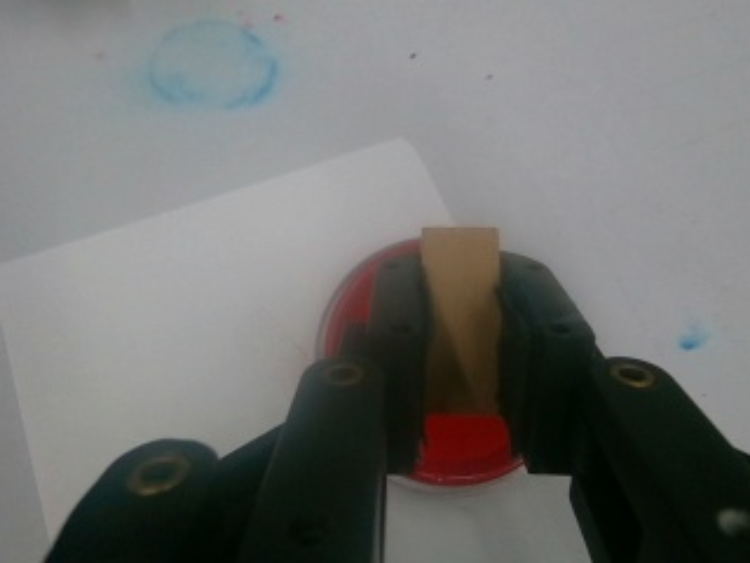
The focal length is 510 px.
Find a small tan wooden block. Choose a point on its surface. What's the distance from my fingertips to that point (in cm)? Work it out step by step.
Where the fingertips would meet: pixel (456, 311), depth: about 11.2 cm
Small tan wooden block: pixel (460, 252), depth: about 9.7 cm
Forward = object depth - fingertip depth = 9.7 - 11.2 = -1.5 cm
Right of the fingertips: about 0.0 cm
Down from the fingertips: about -1.2 cm
Distance = sqrt(forward^2 + right^2 + down^2) = sqrt((-1.5)^2 + 0.0^2 + (-1.2)^2) = 1.9 cm
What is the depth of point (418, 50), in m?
0.216
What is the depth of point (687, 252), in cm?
19.7
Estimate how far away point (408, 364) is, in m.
0.078
